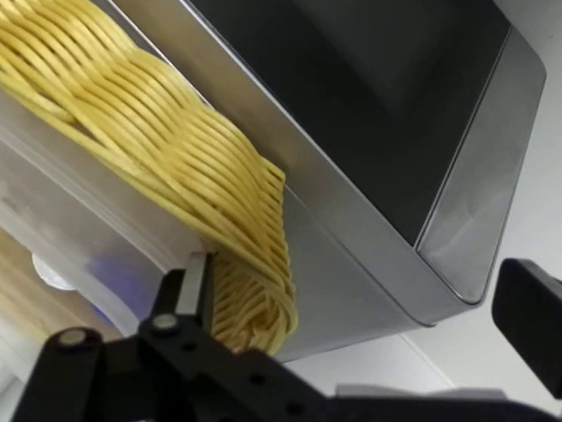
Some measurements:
Distance of the cropped microwave @ (369, 114) from the lens?
Options: 56.7 centimetres | 89.9 centimetres | 22.6 centimetres | 35.8 centimetres
Answer: 22.6 centimetres
So how far away from us is the surface at (107, 7) in this picture?
Options: 36.7 centimetres | 5.1 centimetres | 19.0 centimetres | 9.8 centimetres
Answer: 19.0 centimetres
Work out how far the surface at (293, 140) is from the camera's viewpoint.
Options: 19.5 centimetres | 35.6 centimetres
Answer: 19.5 centimetres
